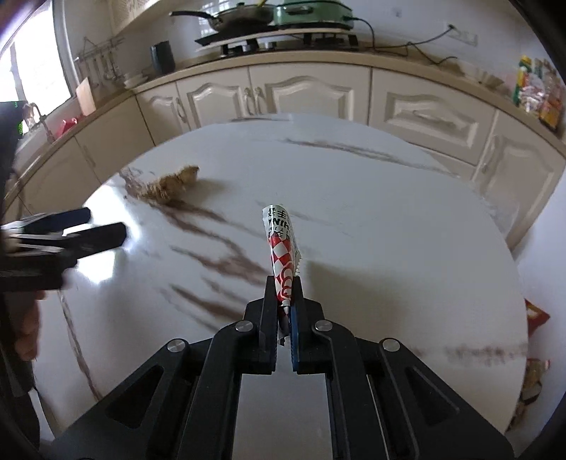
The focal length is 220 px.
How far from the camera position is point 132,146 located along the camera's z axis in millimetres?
1074

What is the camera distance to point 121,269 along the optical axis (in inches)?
6.83

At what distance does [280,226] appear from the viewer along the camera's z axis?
11.9cm

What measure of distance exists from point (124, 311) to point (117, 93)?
1.896 m

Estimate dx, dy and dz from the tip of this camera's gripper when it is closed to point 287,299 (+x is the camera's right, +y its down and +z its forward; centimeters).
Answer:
(0.2, -0.3, -3.0)

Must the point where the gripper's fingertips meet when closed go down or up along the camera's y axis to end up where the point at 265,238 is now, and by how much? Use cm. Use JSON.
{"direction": "up", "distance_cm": 2.8}

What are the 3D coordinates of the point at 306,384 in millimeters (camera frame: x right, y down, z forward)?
(16, 93, 105)

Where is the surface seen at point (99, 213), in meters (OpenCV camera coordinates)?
(-0.265, -0.021, 0.241)

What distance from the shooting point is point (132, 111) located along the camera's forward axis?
3.205 feet

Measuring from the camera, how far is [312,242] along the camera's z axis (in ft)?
0.567

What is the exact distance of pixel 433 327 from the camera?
11.3 centimetres

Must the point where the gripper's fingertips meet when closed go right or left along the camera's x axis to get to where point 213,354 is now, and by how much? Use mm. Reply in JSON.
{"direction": "left", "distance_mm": 22}

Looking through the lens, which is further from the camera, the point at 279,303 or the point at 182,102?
the point at 182,102

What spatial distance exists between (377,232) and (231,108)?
863 millimetres

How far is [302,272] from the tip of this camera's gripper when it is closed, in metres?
0.031

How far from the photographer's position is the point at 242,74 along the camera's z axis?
26.22 inches

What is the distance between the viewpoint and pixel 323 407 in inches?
3.71

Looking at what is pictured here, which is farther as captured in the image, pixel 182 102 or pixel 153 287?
pixel 182 102

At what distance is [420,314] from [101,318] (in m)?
0.264

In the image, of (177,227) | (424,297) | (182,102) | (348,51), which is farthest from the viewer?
(182,102)

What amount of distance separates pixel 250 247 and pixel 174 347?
11.8 cm

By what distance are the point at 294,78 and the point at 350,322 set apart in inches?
29.49

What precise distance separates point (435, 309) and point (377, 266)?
0.057 meters

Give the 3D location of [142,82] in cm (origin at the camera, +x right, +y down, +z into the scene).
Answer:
(-103.8, -109.5, 112.8)

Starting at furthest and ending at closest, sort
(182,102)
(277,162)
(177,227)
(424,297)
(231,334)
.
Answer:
(182,102)
(277,162)
(177,227)
(424,297)
(231,334)

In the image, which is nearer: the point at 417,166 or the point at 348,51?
the point at 417,166

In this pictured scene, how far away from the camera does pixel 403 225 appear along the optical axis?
0.565 feet
